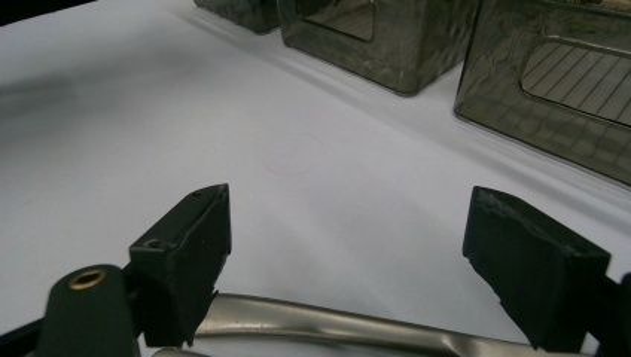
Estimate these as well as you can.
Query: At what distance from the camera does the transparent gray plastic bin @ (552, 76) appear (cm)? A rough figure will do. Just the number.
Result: 23
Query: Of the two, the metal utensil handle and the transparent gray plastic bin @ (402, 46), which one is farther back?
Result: transparent gray plastic bin
